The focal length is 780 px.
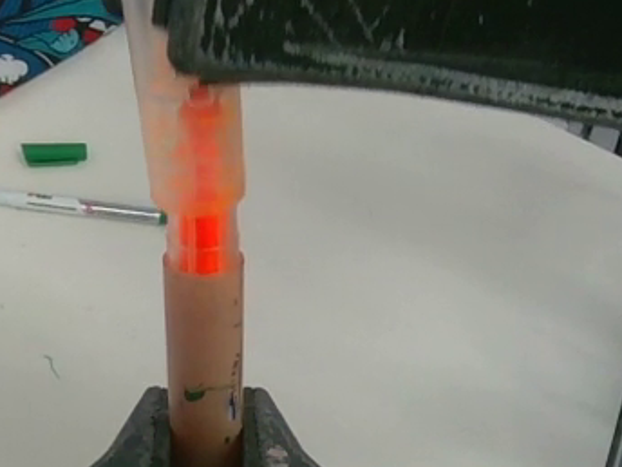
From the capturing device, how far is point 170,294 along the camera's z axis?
0.103m

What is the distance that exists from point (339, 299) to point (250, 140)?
0.441 feet

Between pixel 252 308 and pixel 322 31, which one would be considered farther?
pixel 252 308

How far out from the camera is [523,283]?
1.752ft

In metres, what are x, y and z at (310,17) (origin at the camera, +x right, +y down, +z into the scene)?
(0.000, -0.022, 0.082)

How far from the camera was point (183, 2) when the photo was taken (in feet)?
0.252

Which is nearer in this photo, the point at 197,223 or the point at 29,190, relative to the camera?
the point at 197,223

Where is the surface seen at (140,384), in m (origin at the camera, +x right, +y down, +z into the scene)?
(-0.097, 0.085, 0.427)

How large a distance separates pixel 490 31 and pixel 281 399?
14.58 inches

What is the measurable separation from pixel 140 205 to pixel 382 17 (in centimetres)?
42.7

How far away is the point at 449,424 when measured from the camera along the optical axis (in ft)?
1.511

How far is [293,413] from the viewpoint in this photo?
440mm

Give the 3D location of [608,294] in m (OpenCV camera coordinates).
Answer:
(0.196, 0.042, 0.546)

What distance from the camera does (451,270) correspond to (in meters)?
0.526

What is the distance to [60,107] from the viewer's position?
1.731 feet

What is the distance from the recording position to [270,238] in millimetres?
506

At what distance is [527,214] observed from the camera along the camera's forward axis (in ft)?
1.872

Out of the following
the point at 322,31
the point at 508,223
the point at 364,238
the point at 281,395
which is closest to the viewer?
the point at 322,31

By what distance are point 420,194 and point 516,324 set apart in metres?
0.111

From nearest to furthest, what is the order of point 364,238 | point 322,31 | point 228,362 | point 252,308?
point 322,31 < point 228,362 < point 252,308 < point 364,238

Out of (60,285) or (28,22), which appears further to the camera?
(28,22)

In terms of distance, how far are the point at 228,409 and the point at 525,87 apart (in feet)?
0.188

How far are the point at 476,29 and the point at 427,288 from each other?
16.81 inches
